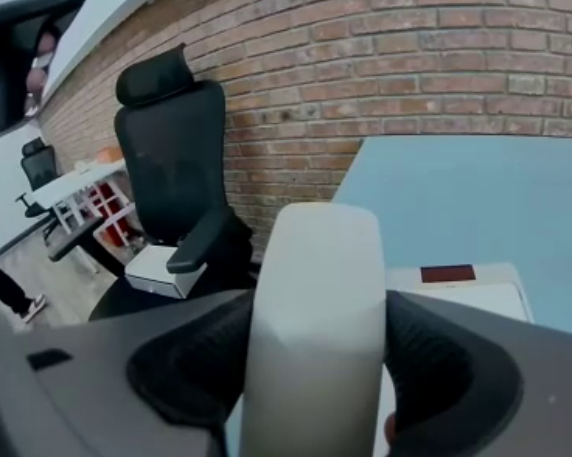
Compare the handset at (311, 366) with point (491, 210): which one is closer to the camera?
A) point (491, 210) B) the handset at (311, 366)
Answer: B)
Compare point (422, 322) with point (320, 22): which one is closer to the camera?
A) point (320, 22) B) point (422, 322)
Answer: B)
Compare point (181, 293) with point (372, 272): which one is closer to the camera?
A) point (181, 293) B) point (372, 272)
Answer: B)
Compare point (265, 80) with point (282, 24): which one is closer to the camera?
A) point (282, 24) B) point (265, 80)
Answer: A)
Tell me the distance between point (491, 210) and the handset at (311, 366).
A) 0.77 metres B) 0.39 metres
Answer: B)
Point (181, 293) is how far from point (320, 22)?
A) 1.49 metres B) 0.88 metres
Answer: B)
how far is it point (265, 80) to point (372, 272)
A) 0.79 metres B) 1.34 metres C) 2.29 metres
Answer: A)
